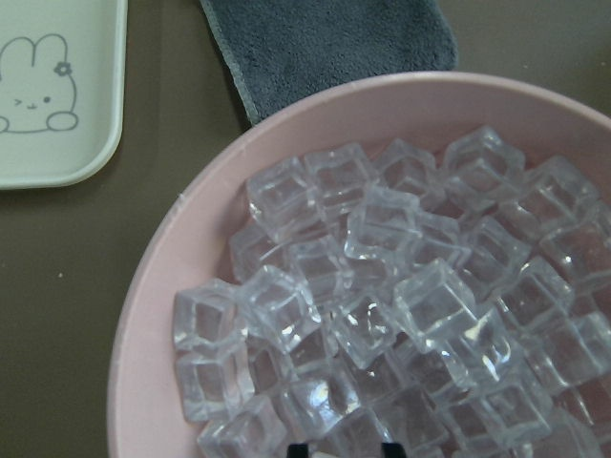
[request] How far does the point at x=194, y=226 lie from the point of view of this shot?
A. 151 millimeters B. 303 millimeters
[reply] A.
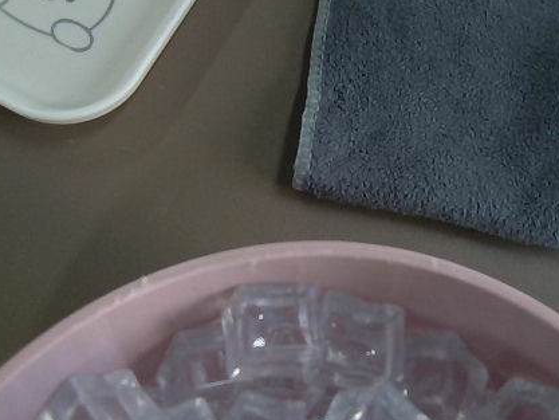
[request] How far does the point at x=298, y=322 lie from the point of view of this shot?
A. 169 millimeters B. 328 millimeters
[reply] A.
